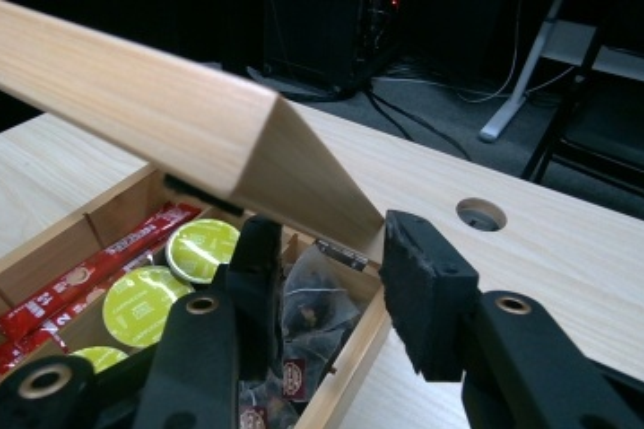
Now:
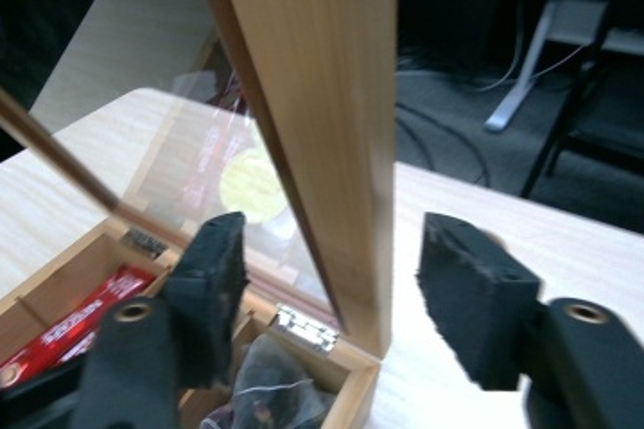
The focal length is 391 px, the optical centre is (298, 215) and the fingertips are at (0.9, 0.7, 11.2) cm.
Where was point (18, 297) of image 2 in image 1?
[85, 213]
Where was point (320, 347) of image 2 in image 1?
[356, 261]
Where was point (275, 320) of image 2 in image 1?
[315, 243]
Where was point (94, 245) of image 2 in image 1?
[147, 178]
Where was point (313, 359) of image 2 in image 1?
[348, 272]
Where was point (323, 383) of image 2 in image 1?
[355, 295]
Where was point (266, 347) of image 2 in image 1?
[310, 256]
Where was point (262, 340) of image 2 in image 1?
[307, 251]
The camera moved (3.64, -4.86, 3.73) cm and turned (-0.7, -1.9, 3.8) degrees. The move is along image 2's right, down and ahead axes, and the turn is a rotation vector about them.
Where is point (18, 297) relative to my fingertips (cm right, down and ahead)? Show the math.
In image 1: (85, 213)
Lens distortion: small
With the camera's turn undone = (85, 213) rotated by (0.7, 1.9, -3.8) degrees = (102, 222)
Disparity in x = 102 − 18 = 84 px
Pixels from centre = 102 − 298 = -196 px
Depth = (focal length × move right − pixels from centre × move ahead) ÷ disparity = (391 × 3.64 − (-196) × 3.73) ÷ 84 = (1423.24 − (-731.08)) ÷ 84 = 2154.32 ÷ 84 = 25.6 cm
Right of the camera ≈ -18.5 cm
Down from the camera ≈ 5.4 cm
Offset = (right, down, depth) − fingertips = (-18.5, 5.4, 25.6) − (0.9, 0.7, 11.2) = (-19.4, 4.7, 14.4) cm
Between the fingers? no
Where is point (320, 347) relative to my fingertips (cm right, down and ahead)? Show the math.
In image 1: (356, 261)
Lens distortion: small
With the camera's turn undone = (356, 261) rotated by (0.7, 1.9, -3.8) degrees = (372, 252)
Disparity in y = 252 − 347 = -95 px
Pixels from centre = 252 − 215 = 37 px
Depth = (focal length × move down − pixels from centre × move ahead) ÷ disparity = (391 × (-4.86) − 37 × 3.73) ÷ (-95) = (-1900.26 − 138.01) ÷ (-95) = -2038.27 ÷ (-95) = 21.5 cm
Right of the camera = (x − centre x) × depth ÷ focal length = (320 − 298) × 21.5 ÷ 391 = 1.2 cm
Down from the camera = (y − centre y) × depth ÷ focal length = (347 − 215) × 21.5 ÷ 391 = 7.3 cm
Offset = (right, down, depth) − fingertips = (1.2, 7.3, 21.5) − (0.9, 0.7, 11.2) = (0.3, 6.6, 10.3) cm
Between the fingers? no
